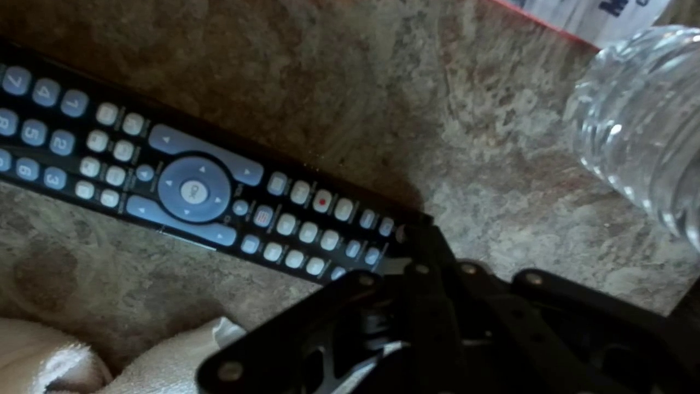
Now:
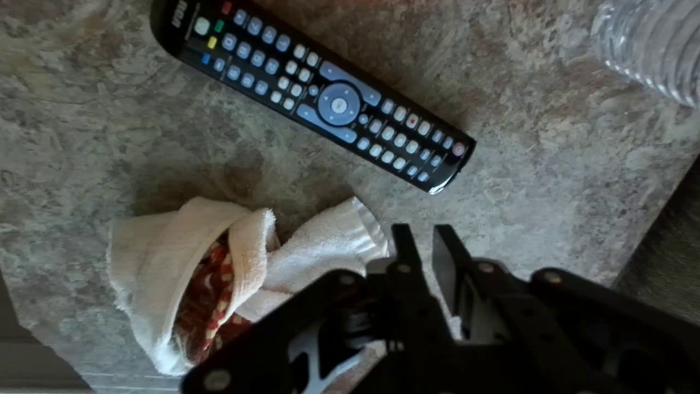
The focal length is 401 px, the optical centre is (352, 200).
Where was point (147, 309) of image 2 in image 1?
out of view
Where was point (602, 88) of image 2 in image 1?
[576, 192]
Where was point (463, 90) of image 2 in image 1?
[380, 182]
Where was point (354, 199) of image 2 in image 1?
[220, 322]
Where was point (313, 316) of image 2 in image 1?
on the gripper
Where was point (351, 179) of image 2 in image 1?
[219, 293]
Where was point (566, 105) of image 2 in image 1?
[526, 210]
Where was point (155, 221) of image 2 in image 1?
out of view
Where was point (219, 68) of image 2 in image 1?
out of view
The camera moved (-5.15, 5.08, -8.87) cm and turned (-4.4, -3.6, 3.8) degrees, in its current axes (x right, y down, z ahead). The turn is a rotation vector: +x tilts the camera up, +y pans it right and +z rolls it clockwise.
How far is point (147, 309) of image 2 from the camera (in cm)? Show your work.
Same point in image 1: out of view, so can't triangulate
Depth: about 27.4 cm
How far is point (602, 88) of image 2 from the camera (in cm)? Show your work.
Same point in image 1: (576, 192)
Lens distortion: small
Without the rotation = (576, 192) rotated by (4.4, 3.6, -3.8) degrees = (610, 144)
Shift in y = 144 - 88 = 56 px
Pixels from centre = 144 - 200 = -56 px
Depth = (focal length * move down - pixels from centre * move ahead) / shift = (401 * 5.08 - (-56) * (-8.87)) / 56 = (2037.08 - 496.72) / 56 = 1540.36 / 56 = 27.5 cm
